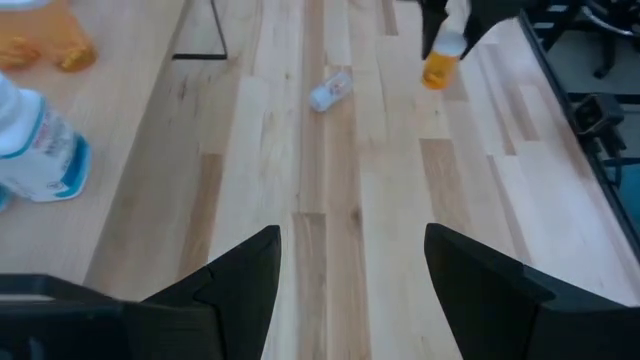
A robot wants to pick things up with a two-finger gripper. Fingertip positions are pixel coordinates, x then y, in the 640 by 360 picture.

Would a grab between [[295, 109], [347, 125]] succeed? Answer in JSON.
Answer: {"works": false, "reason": "misses"}

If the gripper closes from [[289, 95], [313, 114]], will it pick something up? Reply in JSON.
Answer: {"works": false, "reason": "slips"}

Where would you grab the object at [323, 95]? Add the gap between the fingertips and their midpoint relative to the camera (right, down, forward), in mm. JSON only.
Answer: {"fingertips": [[306, 88], [347, 109]], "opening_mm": 72, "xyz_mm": [5, -124, 477]}

